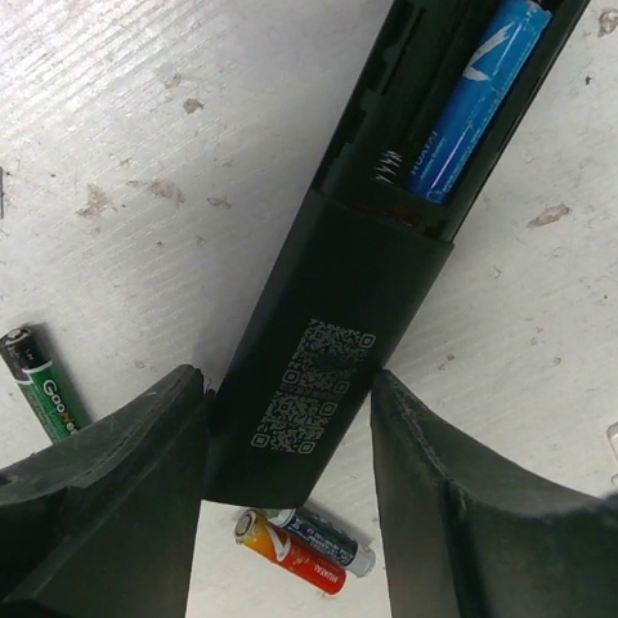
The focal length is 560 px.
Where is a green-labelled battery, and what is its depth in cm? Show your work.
Location: (37, 374)
Edge pixels: (24, 393), (60, 371)
Apparent span = sqrt((60 - 24)**2 + (393 - 371)**2) = 42 px
Actual span ~ 1.0 cm
Distance from the camera = focal length * actual span / apparent span = 560 * 1.0 / 42 = 13.3 cm
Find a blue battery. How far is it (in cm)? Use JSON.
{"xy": [511, 32], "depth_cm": 10.6}
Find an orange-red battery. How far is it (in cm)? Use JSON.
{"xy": [258, 534], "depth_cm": 17.4}
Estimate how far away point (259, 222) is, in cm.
13.7
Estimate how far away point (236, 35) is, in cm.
11.8
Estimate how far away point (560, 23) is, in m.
0.108
